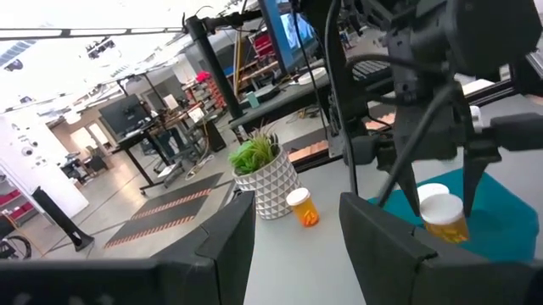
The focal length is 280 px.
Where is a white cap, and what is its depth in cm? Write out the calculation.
Position in the image: (299, 195)
Opposite edges: (287, 202), (308, 191)
Size in the image = sqrt((308 - 287)**2 + (202 - 191)**2) = 24 px
True size ~ 4.5 cm
Depth = focal length * true size / size in the image = 280 * 4.5 / 24 = 52.5 cm
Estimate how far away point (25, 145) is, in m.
4.102
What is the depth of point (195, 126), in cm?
408.2
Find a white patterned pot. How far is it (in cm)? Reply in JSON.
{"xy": [272, 181], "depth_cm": 57.0}
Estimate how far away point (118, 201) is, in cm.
444.0
